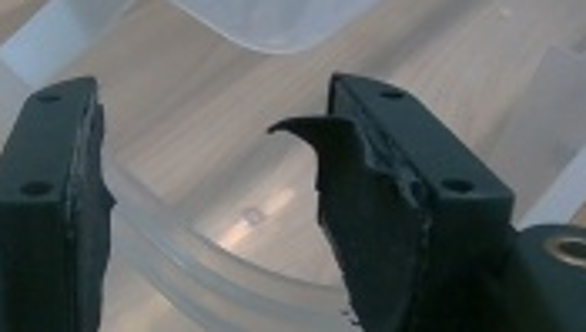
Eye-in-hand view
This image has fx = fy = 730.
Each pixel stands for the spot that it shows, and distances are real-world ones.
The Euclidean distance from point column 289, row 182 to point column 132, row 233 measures 15 centimetres.
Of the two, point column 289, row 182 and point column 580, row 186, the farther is point column 289, row 182.
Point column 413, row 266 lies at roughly 9 centimetres from the camera.
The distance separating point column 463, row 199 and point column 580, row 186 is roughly 5 centimetres.
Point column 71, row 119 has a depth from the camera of 9 centimetres.
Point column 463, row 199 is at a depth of 8 centimetres.
